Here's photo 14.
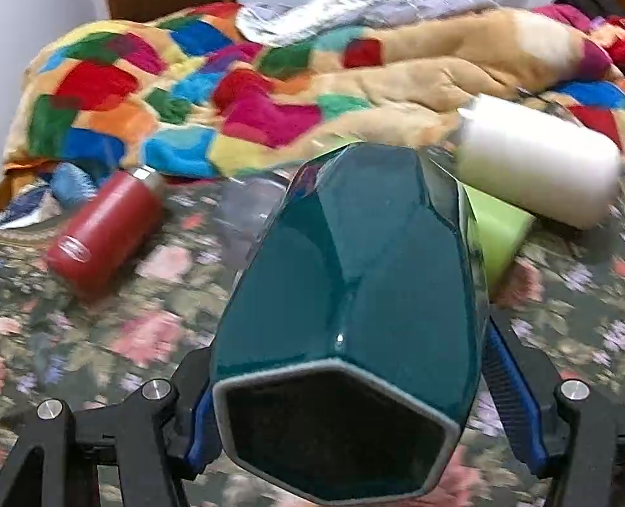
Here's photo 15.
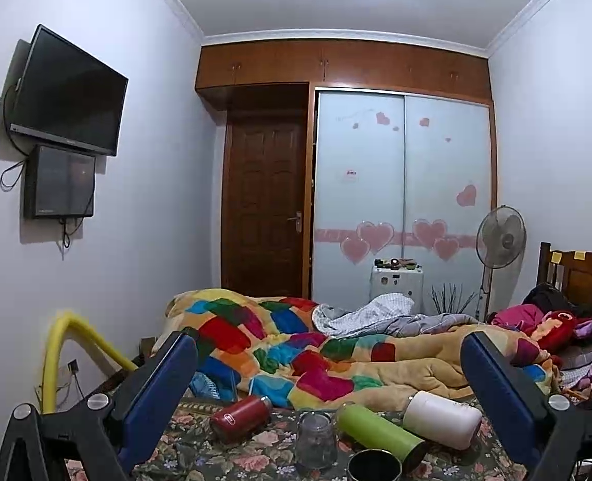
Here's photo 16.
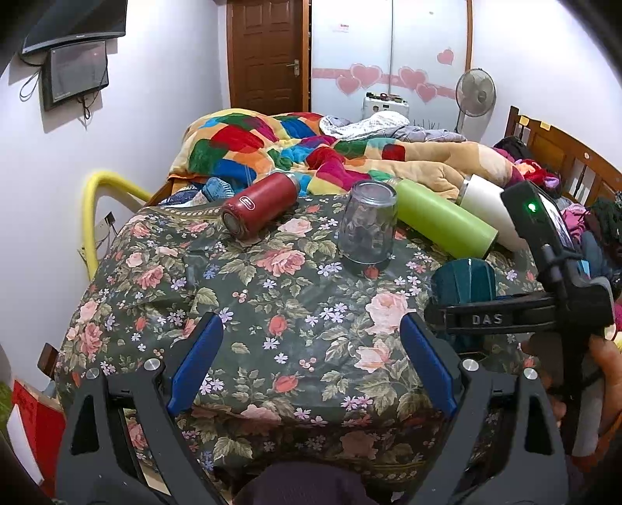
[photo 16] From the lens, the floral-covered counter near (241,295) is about 25.0cm away.
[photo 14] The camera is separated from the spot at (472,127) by 26.9cm.
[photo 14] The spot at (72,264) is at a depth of 25.7cm.
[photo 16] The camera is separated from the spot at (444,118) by 172.6cm.
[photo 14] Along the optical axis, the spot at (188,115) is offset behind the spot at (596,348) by 45.9cm.
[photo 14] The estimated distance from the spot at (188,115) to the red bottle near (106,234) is 46.6cm.
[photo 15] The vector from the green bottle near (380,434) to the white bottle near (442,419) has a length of 10.8cm.
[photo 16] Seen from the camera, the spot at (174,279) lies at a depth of 30.7cm.
